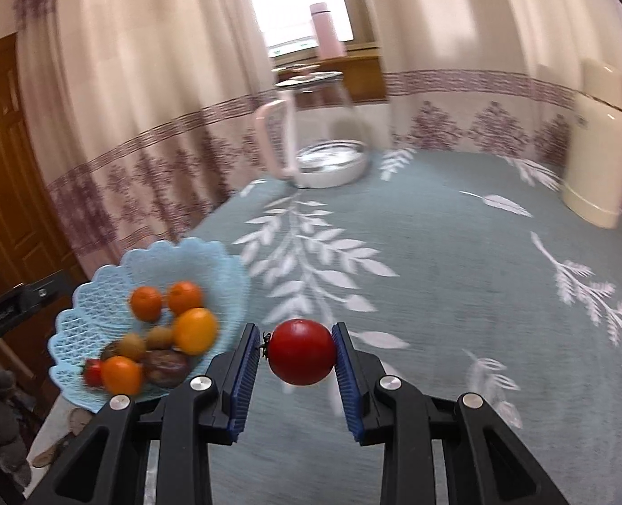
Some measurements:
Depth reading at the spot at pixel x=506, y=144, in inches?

~18.0 inches

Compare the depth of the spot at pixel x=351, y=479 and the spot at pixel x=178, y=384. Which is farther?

The spot at pixel x=178, y=384

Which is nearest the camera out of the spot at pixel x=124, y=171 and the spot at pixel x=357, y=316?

The spot at pixel x=357, y=316

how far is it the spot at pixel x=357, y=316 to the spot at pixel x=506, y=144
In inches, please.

~21.0 inches

